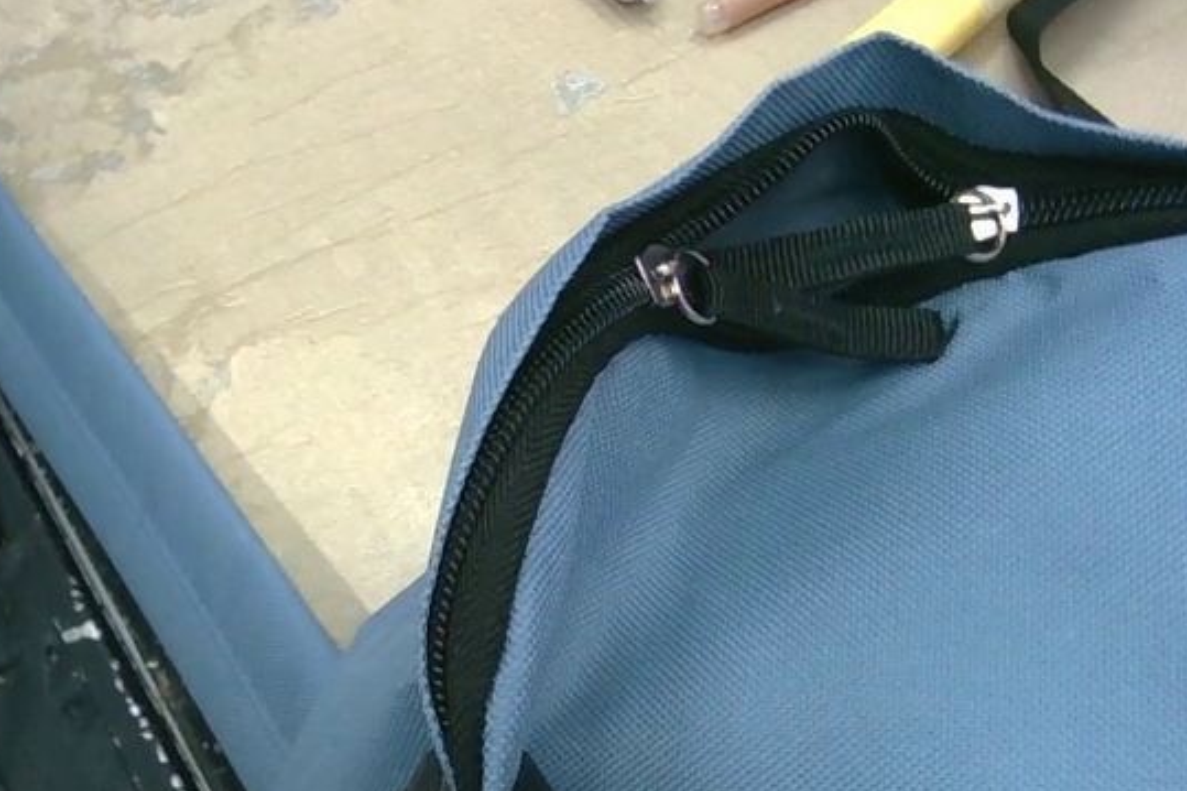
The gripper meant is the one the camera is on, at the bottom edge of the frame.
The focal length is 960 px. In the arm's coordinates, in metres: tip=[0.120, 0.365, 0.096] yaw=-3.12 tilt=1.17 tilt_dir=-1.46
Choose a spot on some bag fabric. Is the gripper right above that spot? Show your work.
Bag fabric: at (961, 607)
Spot straight below the gripper: (479, 767)
Error right in the picture ≈ 0.073 m
Error up in the picture ≈ 0.020 m
Picture right, in the arm's axes = (cos(yaw), sin(yaw)) = (cos(-3.12), sin(-3.12)) = (-1.000, -0.022)
Picture up, in the arm's axes = (-sin(yaw), cos(yaw)) = (0.022, -1.000)
Move = error right × picture right + error up × picture up = 0.073 × (-1.000, -0.022) + 0.020 × (0.022, -1.000) = (-0.073, -0.022) m
New position = tip + move = (0.120, 0.365) + (-0.073, -0.022) = (0.047, 0.343) m
Distance to move = √((-0.073)² + (-0.022)²) = 0.076 m
Lined up (within 0.02 m)? 0.076 ≥ 0.02, so no
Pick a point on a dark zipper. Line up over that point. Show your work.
Dark zipper: at (791, 289)
Spot straight below the gripper: (479, 767)
Error right in the picture ≈ 0.055 m
Error up in the picture ≈ 0.070 m
Picture right, in the arm's axes = (cos(yaw), sin(yaw)) = (cos(-3.12), sin(-3.12)) = (-1.000, -0.022)
Picture up, in the arm's axes = (-sin(yaw), cos(yaw)) = (0.022, -1.000)
Move = error right × picture right + error up × picture up = 0.055 × (-1.000, -0.022) + 0.070 × (0.022, -1.000) = (-0.053, -0.071) m
New position = tip + move = (0.120, 0.365) + (-0.053, -0.071) = (0.067, 0.294) m
Distance to move = √((-0.053)² + (-0.071)²) = 0.089 m
Lined up before moving (within 0.02 m)? 0.089 ≥ 0.02, so no
